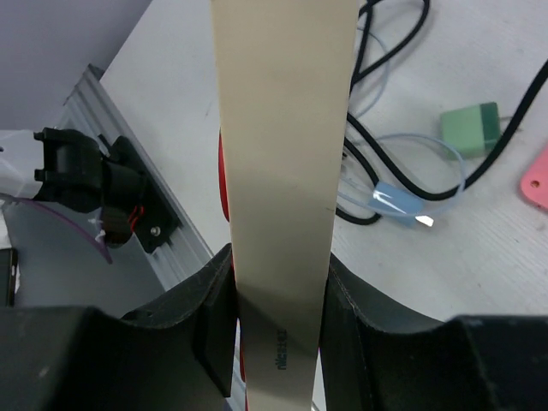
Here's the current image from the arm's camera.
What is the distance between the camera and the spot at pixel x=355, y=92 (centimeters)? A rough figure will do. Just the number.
37
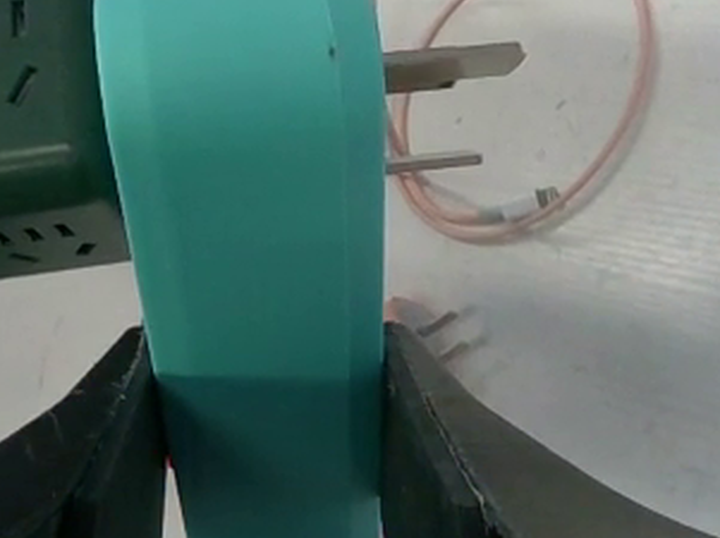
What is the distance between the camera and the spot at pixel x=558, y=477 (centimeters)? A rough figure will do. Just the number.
9
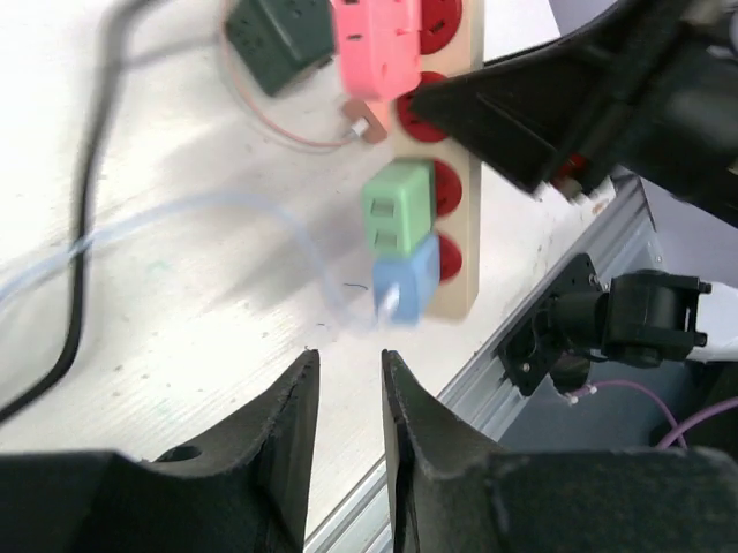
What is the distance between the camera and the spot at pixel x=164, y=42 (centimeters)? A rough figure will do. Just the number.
29
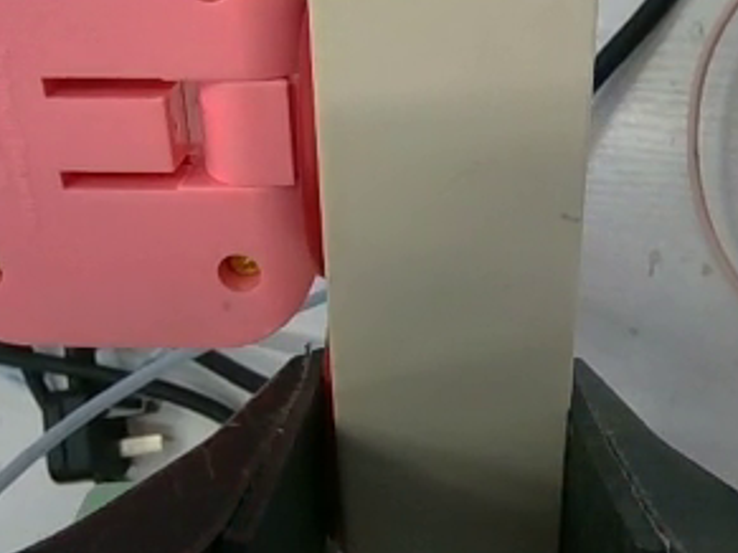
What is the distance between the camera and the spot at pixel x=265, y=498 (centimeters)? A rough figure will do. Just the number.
9
